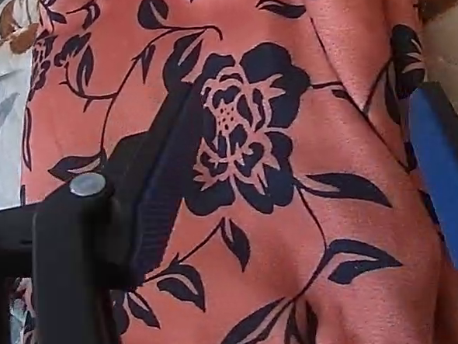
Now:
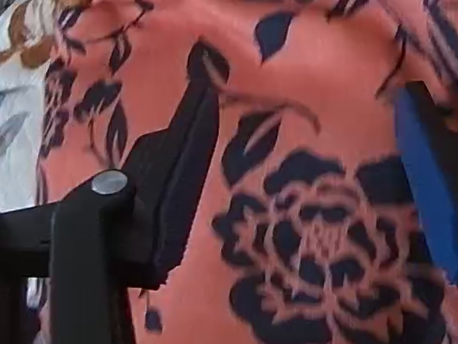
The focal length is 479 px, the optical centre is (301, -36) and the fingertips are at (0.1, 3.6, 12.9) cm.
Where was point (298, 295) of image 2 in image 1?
[217, 167]
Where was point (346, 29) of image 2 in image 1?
out of view
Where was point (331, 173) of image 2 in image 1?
[227, 66]
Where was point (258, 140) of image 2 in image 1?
[187, 56]
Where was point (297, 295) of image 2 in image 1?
[217, 167]
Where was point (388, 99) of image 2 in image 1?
[265, 6]
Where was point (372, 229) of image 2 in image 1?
[250, 100]
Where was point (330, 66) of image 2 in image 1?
out of view
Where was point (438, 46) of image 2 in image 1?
out of view
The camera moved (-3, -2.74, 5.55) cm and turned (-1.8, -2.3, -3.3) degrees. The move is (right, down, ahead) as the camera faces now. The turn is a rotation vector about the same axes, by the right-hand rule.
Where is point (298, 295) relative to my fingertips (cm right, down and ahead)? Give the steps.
In image 1: (217, 167)
Lens distortion: too large to triangulate
Depth ≈ 11.4 cm
Right of the camera ≈ -0.1 cm
Down from the camera ≈ 9.5 cm
Offset = (right, down, depth) - fingertips = (-0.1, 9.5, 11.4) - (0.1, 3.6, 12.9) = (-0.2, 5.9, -1.5) cm
Would closing now pinch that exact spot? no
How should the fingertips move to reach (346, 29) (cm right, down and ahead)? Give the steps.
In image 1: out of view, so can't triangulate
Depth ≈ 15.4 cm
Right of the camera = (x - centre x) × depth / focal length = (346 - 301) × 15.4 / 479 = 1.4 cm
Down from the camera = (y - centre y) × depth / focal length = (29 - (-36)) × 15.4 / 479 = 2.1 cm
Offset = (right, down, depth) - fingertips = (1.4, 2.1, 15.4) - (0.1, 3.6, 12.9) = (1.3, -1.5, 2.5) cm
Would closing now pinch that exact spot? no
